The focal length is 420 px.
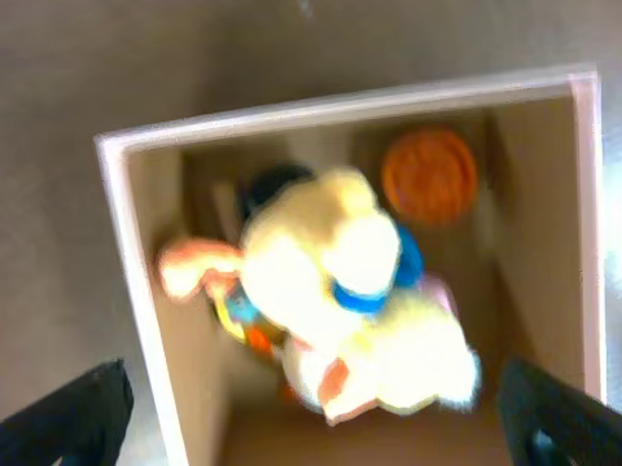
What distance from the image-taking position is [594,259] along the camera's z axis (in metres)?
0.165

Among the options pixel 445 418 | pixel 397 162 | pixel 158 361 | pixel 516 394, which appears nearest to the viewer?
pixel 516 394

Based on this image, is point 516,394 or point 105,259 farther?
point 105,259

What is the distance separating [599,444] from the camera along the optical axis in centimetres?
6.2

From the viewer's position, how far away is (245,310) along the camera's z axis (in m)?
0.259

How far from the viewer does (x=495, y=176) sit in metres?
0.247

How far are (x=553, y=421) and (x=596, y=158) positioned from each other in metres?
0.124

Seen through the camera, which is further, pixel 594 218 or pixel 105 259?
pixel 105 259

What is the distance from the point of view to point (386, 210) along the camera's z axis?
0.856 feet

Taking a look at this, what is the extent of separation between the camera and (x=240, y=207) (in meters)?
0.263

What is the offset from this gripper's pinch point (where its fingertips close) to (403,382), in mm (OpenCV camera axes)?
(39, 29, 81)

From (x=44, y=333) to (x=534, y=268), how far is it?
30.5cm

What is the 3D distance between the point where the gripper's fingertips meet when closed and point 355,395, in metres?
0.097

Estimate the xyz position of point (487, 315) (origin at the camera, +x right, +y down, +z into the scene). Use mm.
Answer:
(114, 53, 270)

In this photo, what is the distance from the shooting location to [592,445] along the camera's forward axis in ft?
0.209

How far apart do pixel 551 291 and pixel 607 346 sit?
0.122 m

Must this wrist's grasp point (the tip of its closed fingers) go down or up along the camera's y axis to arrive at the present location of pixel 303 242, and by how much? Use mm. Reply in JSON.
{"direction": "up", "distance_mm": 30}

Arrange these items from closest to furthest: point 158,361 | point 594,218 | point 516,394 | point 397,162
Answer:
point 516,394
point 594,218
point 158,361
point 397,162

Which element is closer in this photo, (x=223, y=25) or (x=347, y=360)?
(x=347, y=360)

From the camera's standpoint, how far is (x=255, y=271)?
7.27 inches

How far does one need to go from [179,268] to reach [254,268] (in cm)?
3.2

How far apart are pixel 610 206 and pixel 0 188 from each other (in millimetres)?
384

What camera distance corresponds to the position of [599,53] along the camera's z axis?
24.3cm

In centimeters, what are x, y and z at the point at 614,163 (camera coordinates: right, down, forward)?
(18.7, -4.3, 25.3)

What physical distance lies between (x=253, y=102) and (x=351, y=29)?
72 millimetres

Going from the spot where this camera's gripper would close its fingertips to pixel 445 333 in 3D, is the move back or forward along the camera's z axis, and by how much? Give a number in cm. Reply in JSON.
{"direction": "forward", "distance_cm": 8.3}

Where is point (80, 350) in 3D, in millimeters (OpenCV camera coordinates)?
(-155, 79, 284)
